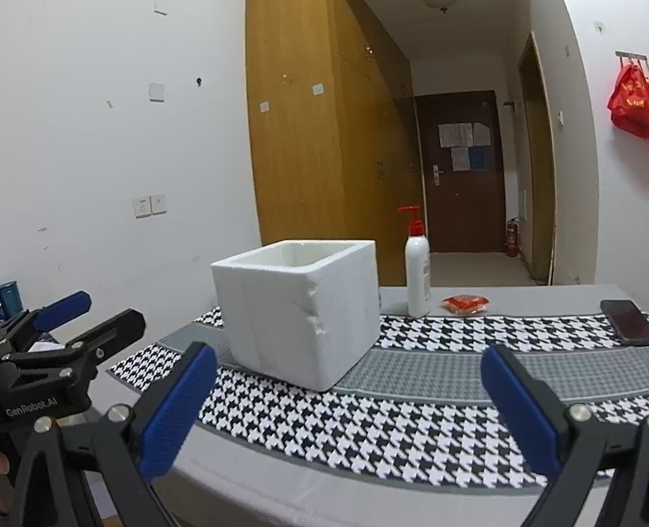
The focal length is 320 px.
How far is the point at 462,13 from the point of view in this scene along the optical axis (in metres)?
2.030

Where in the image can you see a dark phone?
(628, 321)

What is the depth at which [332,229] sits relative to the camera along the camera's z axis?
172.0cm

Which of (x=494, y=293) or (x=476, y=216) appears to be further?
(x=476, y=216)

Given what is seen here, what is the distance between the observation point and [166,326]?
4.313 ft

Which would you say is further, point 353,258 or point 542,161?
point 542,161

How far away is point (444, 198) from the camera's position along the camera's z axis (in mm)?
3747

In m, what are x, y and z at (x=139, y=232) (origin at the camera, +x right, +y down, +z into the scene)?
(-0.789, -0.125, 1.189)

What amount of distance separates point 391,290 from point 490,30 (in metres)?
3.312

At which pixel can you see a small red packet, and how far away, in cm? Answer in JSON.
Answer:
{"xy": [465, 303], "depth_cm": 52.7}

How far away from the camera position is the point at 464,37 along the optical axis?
8.434ft

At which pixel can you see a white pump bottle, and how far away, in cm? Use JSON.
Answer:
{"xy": [417, 274], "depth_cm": 53.5}

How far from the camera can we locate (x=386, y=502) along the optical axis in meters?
0.206

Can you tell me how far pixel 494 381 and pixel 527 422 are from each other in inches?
0.96

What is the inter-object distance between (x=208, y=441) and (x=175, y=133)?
1.427m

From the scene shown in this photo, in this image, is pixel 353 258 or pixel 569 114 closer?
pixel 353 258

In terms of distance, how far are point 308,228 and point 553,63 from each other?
1.805 metres

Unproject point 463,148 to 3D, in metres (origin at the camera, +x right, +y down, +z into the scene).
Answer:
(1.695, -1.419, 3.468)

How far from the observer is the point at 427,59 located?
3.314 m

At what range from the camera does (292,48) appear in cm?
152.3
